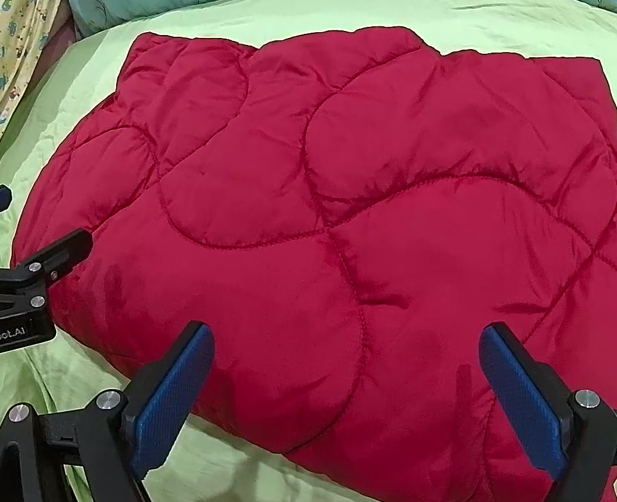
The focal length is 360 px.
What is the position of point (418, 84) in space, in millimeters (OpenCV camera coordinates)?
(66, -101, 195)

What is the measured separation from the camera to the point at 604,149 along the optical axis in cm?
15.6

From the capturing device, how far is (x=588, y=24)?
0.29 metres

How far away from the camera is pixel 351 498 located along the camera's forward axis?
179 mm

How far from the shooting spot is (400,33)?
0.22 m

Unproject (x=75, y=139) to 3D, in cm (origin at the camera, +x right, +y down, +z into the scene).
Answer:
(-23.2, -10.2, 28.6)

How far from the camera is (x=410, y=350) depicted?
0.466 feet

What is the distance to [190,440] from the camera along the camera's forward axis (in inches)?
8.87

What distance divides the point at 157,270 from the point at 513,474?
0.20 metres

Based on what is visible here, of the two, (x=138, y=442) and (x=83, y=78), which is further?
(x=83, y=78)

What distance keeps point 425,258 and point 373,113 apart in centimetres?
9.3

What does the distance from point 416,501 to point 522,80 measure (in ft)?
0.80

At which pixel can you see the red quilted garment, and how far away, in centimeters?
[337, 234], 17.4 centimeters

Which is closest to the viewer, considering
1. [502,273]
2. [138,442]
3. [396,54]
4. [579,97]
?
[138,442]

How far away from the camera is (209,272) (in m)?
0.18

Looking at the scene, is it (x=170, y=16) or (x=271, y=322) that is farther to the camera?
(x=170, y=16)

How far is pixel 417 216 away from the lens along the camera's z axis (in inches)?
6.44

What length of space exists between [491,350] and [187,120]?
0.24 metres
